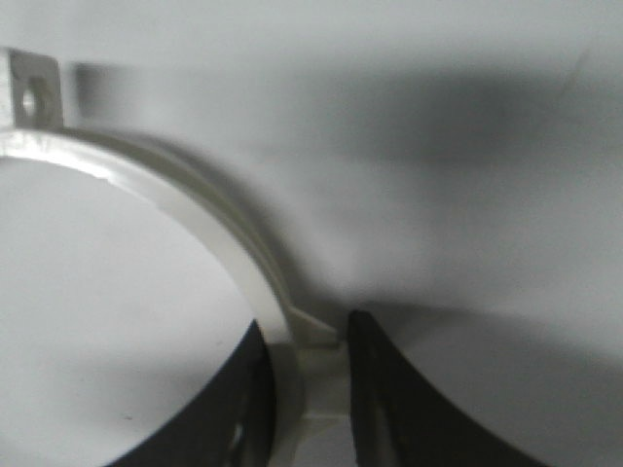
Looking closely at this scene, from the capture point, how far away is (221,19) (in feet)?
0.370

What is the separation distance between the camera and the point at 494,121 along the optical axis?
11.4cm

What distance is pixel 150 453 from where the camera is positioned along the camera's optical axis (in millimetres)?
64

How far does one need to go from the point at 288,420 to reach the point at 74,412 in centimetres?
6.5

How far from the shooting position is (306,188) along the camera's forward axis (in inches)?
4.66

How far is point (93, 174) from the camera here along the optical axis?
0.100 meters

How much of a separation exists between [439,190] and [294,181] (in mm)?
36

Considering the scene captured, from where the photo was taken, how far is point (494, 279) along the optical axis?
121 mm

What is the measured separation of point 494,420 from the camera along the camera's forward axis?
12.7 cm

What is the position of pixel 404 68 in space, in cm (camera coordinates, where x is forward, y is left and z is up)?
(11.3, -2.3, 3.6)

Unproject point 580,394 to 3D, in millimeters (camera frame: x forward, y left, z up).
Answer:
(124, -70, -44)

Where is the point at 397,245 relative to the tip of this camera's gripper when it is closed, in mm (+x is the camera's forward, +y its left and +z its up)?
(4, -19, 26)

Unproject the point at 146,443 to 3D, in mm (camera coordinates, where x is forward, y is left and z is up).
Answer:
(67, 23, -31)

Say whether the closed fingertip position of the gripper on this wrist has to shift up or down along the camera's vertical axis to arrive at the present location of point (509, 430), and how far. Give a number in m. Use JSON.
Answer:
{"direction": "down", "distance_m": 0.023}

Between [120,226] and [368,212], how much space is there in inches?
2.43

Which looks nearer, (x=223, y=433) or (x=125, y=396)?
(x=223, y=433)

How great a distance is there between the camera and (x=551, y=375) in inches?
4.88

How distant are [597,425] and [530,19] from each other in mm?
103

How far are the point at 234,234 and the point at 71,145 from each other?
3.7cm

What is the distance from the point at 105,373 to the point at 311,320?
0.061 m

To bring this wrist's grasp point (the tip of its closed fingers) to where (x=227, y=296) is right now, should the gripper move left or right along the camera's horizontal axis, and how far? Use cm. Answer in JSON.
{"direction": "left", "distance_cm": 2.4}

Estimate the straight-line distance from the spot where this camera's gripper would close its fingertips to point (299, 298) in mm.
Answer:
15

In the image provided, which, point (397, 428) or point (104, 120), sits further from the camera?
point (104, 120)

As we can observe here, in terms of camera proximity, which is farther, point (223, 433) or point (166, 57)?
point (166, 57)

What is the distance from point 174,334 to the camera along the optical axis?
126 mm
